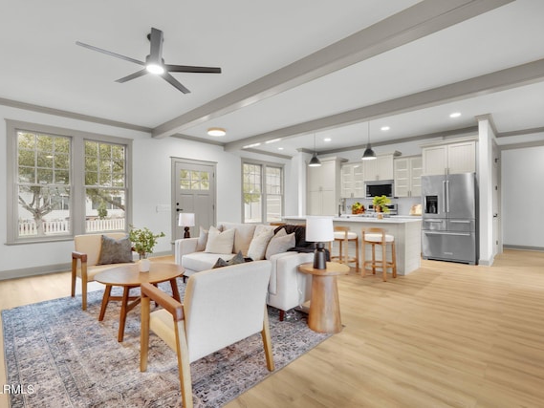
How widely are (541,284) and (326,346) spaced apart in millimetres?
3862

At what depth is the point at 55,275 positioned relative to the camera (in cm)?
451

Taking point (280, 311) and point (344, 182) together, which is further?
point (344, 182)

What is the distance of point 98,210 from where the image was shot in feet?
17.5

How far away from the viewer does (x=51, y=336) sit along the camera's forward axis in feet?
7.96

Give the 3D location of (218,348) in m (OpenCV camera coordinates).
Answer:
(-0.33, 0.89, 1.73)

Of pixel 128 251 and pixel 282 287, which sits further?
pixel 128 251

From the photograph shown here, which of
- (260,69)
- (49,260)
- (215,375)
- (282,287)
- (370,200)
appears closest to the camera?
(215,375)

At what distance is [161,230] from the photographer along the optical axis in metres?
6.09

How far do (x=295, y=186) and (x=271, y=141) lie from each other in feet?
9.44

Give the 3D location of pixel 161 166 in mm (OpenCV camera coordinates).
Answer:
(-2413, -806, 6083)

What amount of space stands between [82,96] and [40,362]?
145 inches

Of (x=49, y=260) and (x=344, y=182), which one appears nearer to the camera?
(x=49, y=260)

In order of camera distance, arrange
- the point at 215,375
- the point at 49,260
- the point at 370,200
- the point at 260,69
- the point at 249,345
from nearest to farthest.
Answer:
the point at 215,375 → the point at 249,345 → the point at 260,69 → the point at 49,260 → the point at 370,200

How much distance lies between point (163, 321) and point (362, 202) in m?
6.95

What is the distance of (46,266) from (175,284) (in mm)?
3282

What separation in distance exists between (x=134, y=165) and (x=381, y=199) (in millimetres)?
4905

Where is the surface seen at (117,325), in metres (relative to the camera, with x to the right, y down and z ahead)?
(-1.49, 1.17, 2.68)

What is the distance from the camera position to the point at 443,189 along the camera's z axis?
19.0ft

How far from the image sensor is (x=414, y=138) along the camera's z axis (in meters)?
6.99

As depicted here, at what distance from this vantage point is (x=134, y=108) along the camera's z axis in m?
4.72

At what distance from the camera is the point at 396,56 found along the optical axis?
3.16m

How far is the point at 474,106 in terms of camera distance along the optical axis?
4.84m
